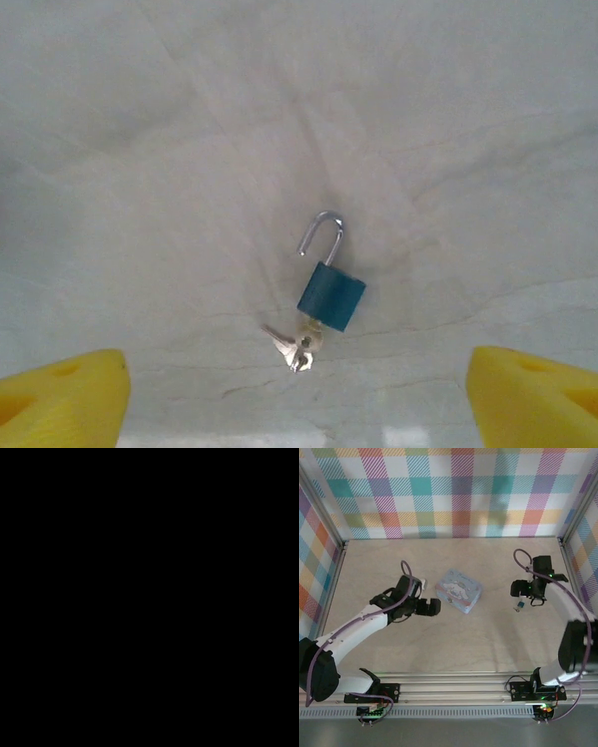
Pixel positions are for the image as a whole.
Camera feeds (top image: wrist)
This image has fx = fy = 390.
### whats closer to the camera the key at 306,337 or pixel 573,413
Going with pixel 573,413.

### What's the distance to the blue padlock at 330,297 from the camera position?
About 17.9 cm.

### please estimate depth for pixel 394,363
I'd estimate 18.8 cm.

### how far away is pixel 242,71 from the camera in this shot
It's 19.1 cm away.

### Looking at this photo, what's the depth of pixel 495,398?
It's roughly 8.3 cm from the lens.

